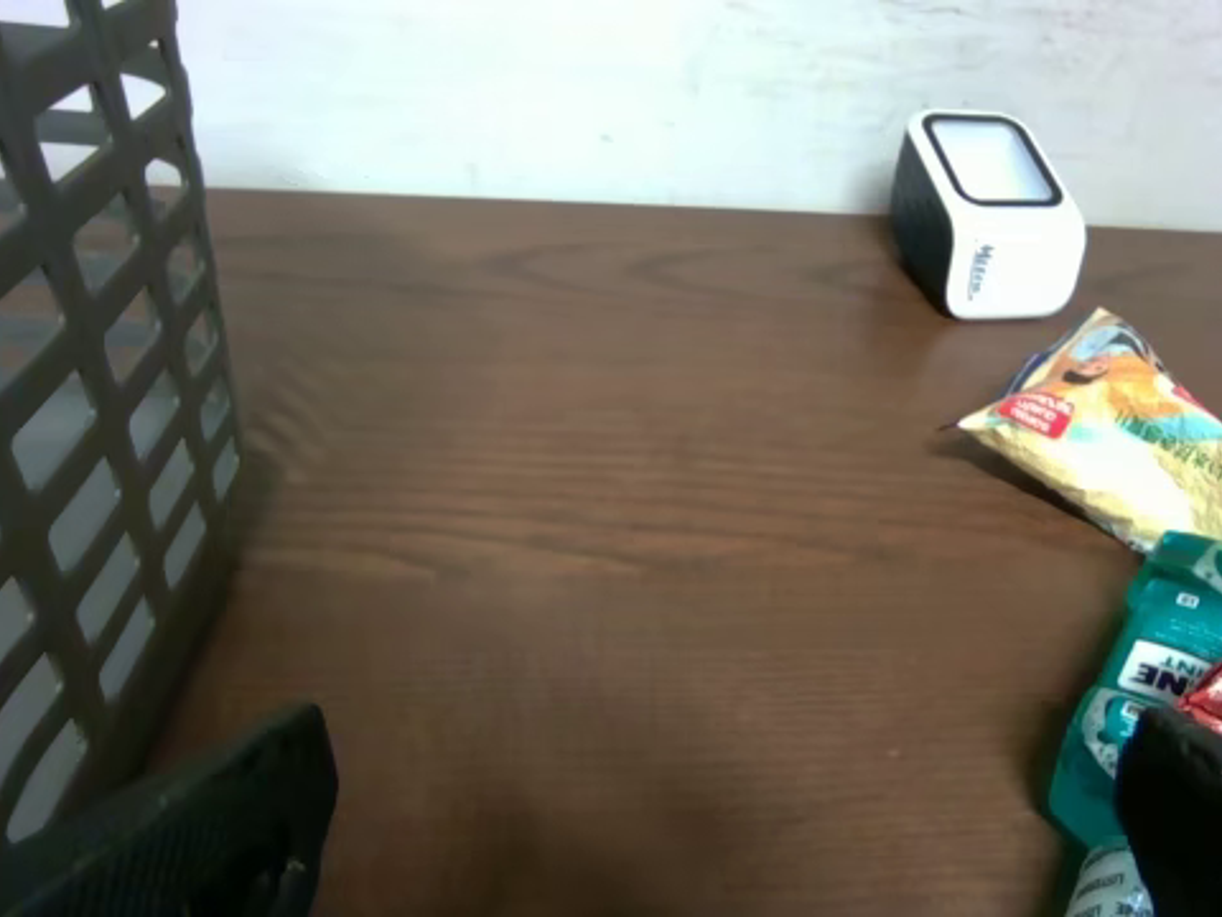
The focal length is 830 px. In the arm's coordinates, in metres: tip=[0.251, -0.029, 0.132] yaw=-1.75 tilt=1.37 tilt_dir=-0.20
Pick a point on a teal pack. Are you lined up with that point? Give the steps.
Teal pack: at (1215, 599)
Spot straight below the gripper: below the image
Offset right in the image ≈ 0.180 m
Offset up in the image ≈ 0.137 m
Image right, in the arm's axes = (cos(yaw), sin(yaw)) = (cos(-1.75), sin(-1.75)) = (-0.178, -0.984)
Image up, in the arm's axes = (-sin(yaw), cos(yaw)) = (0.984, -0.178)
Move = offset right · image right + offset up · image up = 0.180 · (-0.178, -0.984) + 0.137 · (0.984, -0.178) = (0.103, -0.202) m
Target = tip + move = (0.251, -0.029) + (0.103, -0.202) = (0.354, -0.231) m
Distance to move = √(0.103² + (-0.202)²) = 0.227 m
Lined up (within 0.02 m)? 0.227 ≥ 0.02, so no
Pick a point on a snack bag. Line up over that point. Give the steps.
Snack bag: at (1098, 421)
Spot straight below the gripper: below the image
Offset right in the image ≈ 0.168 m
Offset up in the image ≈ 0.224 m
Image right, in the arm's axes = (cos(yaw), sin(yaw)) = (cos(-1.75), sin(-1.75)) = (-0.178, -0.984)
Image up, in the arm's axes = (-sin(yaw), cos(yaw)) = (0.984, -0.178)
Move = offset right · image right + offset up · image up = 0.168 · (-0.178, -0.984) + 0.224 · (0.984, -0.178) = (0.191, -0.205) m
Target = tip + move = (0.251, -0.029) + (0.191, -0.205) = (0.442, -0.234) m
Distance to move = √(0.191² + (-0.205)²) = 0.280 m
Already lined up (within 0.02 m)? 0.280 ≥ 0.02, so no
